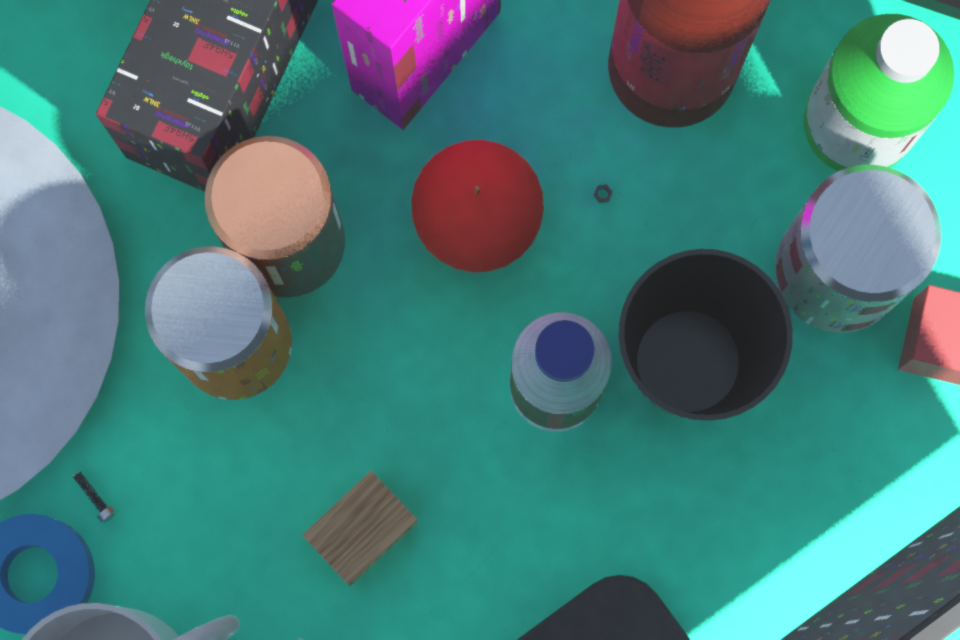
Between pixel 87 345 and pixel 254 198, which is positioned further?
pixel 87 345

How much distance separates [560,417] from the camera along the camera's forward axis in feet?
3.710

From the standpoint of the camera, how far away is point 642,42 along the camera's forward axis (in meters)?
1.101

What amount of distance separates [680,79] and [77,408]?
1.256 ft

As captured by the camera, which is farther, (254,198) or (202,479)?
(202,479)

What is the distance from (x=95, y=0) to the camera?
4.073 feet

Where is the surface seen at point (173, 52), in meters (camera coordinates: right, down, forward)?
(-0.165, -0.144, 1.133)

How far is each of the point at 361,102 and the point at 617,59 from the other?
156 mm

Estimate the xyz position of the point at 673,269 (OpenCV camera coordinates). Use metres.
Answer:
(0.104, -0.027, 1.126)

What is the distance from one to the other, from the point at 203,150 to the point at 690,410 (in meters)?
0.311

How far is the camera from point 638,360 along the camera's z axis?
120.1cm

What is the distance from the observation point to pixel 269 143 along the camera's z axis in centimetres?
110.1

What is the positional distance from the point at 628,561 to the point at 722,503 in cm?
6.3

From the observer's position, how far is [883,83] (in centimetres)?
110.1

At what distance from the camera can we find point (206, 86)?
1130 millimetres

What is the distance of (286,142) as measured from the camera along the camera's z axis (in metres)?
1.103
